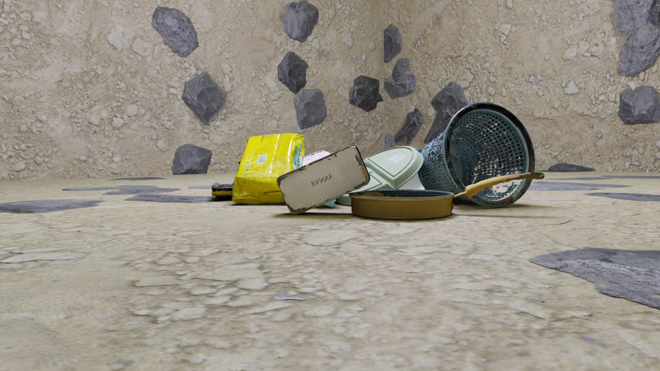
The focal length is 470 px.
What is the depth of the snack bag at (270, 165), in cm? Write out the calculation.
Endpoints: (239, 165), (301, 165)
Physical span ≈ 15.6 cm
Apparent span = 301 − 239 = 62 px
Depth = focal length × physical span ÷ apparent span = 470 × 15.6 ÷ 62 = 118.3 cm
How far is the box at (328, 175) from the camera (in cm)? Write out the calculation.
Endpoints: (283, 198), (364, 163)
Physical span ≈ 17.0 cm
Apparent span = √((364 − 283)² + (198 − 163)²) = 88 px
Depth = focal length × physical span ÷ apparent span = 470 × 17.0 ÷ 88 = 90.8 cm
